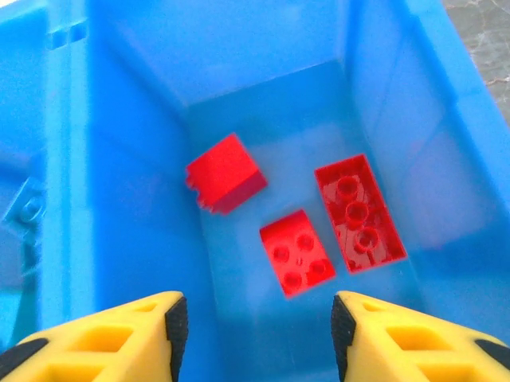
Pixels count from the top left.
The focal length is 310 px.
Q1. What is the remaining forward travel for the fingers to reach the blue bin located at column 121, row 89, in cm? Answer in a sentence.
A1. For the fingertips to be even with the blue bin located at column 121, row 89, the arm must advance 9.7 centimeters.

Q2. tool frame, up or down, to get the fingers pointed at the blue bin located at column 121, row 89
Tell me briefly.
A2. It's up.

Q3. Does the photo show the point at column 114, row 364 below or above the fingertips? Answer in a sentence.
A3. The point at column 114, row 364 appears below the fingertips in the photo.

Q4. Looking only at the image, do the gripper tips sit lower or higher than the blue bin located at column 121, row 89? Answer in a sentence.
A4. The gripper tips are lower in the image.

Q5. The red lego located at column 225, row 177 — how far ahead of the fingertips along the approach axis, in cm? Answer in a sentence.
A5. The axial distance from the jaws to the red lego located at column 225, row 177 is 10.9 centimeters.

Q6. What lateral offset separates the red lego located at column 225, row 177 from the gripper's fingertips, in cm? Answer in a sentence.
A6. Seen from the wrist camera, the red lego located at column 225, row 177 is offset from the fingertips by 2.0 centimeters left.

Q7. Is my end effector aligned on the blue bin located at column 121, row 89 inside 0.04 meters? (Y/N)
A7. N.

